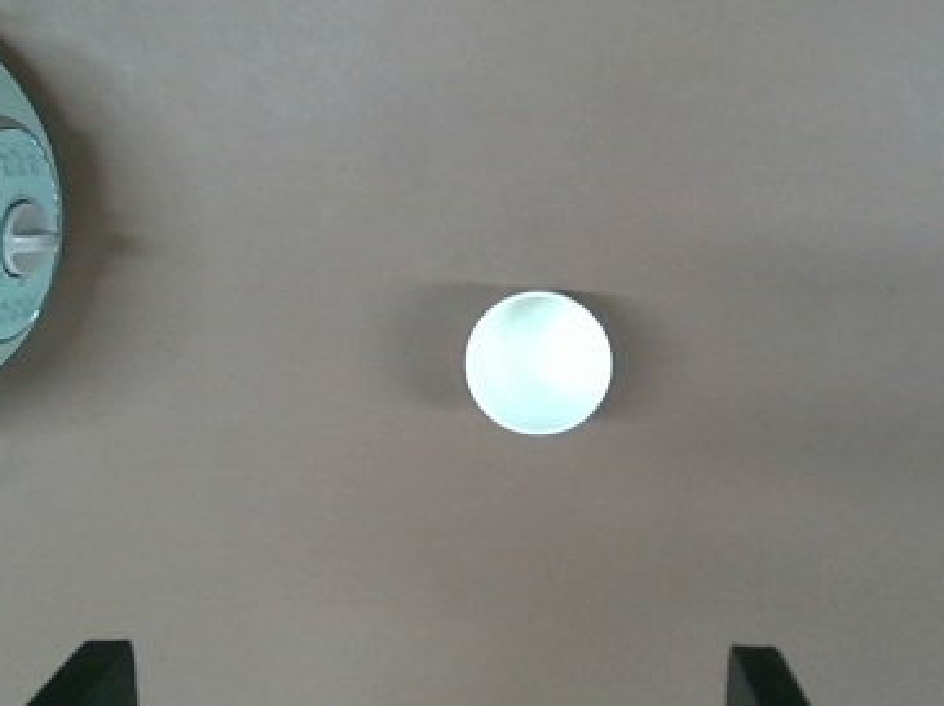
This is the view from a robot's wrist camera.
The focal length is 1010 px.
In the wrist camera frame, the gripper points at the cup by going up.
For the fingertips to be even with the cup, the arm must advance 38 centimetres.
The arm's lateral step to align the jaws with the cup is 4 centimetres to the right.
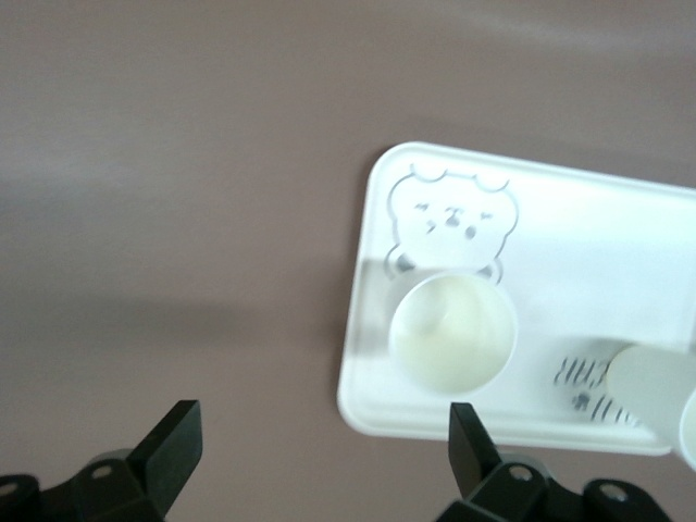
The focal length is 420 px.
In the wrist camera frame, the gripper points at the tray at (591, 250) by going up.
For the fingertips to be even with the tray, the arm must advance 18 centimetres.
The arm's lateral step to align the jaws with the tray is 20 centimetres to the right.
